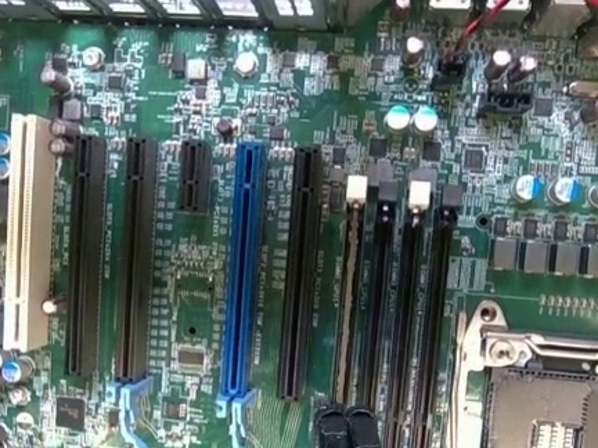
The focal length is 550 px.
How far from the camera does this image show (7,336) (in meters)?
0.196

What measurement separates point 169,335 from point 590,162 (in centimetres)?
16.4

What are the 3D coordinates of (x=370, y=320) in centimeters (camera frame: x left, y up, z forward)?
(-2.6, -3.5, 19.3)

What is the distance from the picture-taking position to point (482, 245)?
19.3 centimetres

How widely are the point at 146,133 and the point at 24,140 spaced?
0.042 meters

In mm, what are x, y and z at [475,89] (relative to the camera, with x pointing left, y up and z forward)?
(-62, 47, 194)

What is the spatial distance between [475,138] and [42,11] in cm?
16.3

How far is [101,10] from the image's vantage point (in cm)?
20.2

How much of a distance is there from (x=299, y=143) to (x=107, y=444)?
0.139 m

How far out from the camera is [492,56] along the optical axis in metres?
0.184

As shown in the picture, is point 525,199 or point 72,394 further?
point 72,394

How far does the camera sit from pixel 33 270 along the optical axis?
0.199 meters

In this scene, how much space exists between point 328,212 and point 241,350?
0.195 ft

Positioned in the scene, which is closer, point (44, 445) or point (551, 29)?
point (551, 29)

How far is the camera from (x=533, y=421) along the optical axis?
18.7cm

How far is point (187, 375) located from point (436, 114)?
13.3 cm

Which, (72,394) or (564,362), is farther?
(72,394)

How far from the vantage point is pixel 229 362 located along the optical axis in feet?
0.636

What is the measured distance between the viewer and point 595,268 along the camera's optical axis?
183mm

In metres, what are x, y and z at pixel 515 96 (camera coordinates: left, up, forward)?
(-0.072, 0.042, 0.184)

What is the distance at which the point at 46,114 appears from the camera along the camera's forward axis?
0.210m
